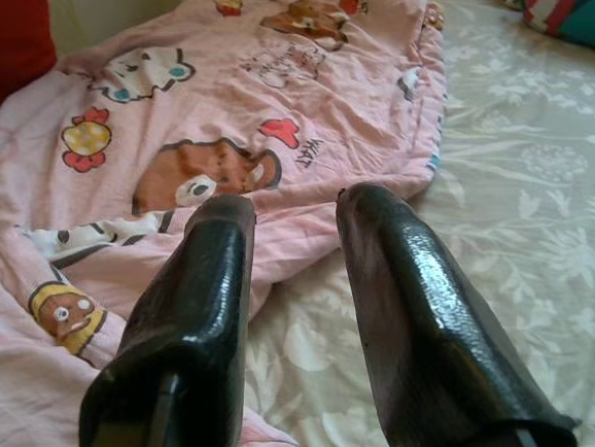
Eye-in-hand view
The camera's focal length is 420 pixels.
shallower of the surface at (x=77, y=152) and the surface at (x=538, y=108) = surface at (x=77, y=152)
shallower of the surface at (x=503, y=90) and the surface at (x=57, y=163) = surface at (x=57, y=163)
shallower of the surface at (x=530, y=28) and the surface at (x=44, y=89) = surface at (x=44, y=89)
